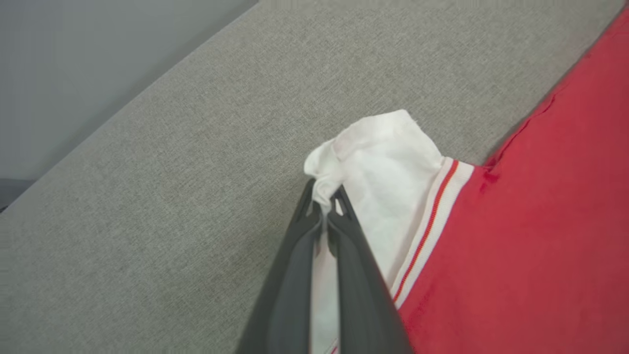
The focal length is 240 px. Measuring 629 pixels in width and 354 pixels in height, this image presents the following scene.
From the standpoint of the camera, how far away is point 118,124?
192 mm

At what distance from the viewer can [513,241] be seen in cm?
14.9

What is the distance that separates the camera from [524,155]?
156 millimetres

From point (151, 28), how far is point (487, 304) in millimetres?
488

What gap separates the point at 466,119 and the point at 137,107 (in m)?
0.256

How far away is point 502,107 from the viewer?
6.62 inches

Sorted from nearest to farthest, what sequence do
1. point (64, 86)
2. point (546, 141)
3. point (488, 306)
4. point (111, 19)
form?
point (488, 306), point (546, 141), point (111, 19), point (64, 86)

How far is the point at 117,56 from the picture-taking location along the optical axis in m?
0.342

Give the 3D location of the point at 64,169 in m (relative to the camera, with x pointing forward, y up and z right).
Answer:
(0.187, -0.001, -0.204)

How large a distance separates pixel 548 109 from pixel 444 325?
16.4cm

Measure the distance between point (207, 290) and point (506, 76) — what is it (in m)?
0.260

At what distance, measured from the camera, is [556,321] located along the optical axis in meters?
0.132

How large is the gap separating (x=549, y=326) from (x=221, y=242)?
0.680ft

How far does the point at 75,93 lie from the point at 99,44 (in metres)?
0.094

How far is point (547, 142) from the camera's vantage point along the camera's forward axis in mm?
159

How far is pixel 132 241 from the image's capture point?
0.536 ft

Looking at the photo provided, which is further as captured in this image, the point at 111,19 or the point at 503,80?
the point at 111,19

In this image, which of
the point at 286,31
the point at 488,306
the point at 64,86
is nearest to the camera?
the point at 488,306

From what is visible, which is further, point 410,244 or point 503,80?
point 503,80

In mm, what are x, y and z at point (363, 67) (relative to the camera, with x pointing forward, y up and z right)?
(180, 77, 38)

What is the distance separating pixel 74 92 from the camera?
13.55 inches

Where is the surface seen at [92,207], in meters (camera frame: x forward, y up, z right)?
(0.174, -0.029, -0.167)

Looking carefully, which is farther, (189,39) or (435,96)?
(189,39)
